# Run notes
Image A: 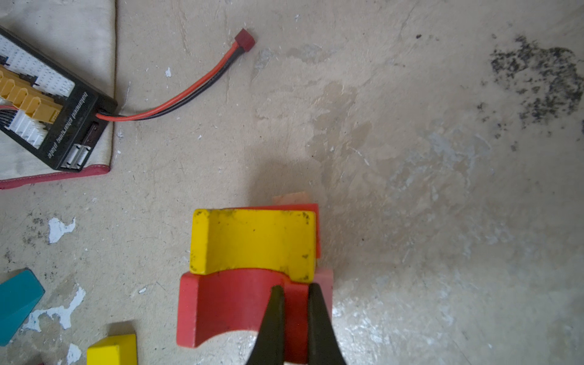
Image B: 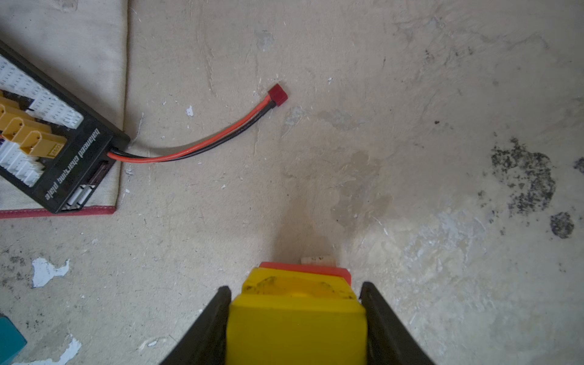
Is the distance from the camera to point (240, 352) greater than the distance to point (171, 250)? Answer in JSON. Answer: {"result": false}
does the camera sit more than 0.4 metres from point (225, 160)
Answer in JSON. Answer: {"result": false}
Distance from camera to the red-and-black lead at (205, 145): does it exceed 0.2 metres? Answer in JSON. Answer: {"result": false}
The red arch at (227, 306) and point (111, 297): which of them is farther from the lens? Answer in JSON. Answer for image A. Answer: {"result": "point (111, 297)"}
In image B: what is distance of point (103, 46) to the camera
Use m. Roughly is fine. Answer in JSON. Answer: {"result_m": 0.17}
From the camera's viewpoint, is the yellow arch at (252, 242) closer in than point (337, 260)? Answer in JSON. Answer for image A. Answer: {"result": true}
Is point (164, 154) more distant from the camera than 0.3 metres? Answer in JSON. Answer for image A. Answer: {"result": false}
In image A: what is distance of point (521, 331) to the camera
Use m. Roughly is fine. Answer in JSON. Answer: {"result_m": 0.12}
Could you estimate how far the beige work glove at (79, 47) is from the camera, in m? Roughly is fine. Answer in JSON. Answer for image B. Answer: {"result_m": 0.17}
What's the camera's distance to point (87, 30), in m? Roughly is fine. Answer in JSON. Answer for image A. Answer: {"result_m": 0.19}
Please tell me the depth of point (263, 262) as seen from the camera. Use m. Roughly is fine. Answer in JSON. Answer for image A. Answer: {"result_m": 0.10}
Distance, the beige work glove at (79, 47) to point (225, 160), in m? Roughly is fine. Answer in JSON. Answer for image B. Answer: {"result_m": 0.15}
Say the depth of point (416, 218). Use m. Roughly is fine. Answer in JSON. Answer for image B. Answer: {"result_m": 0.16}
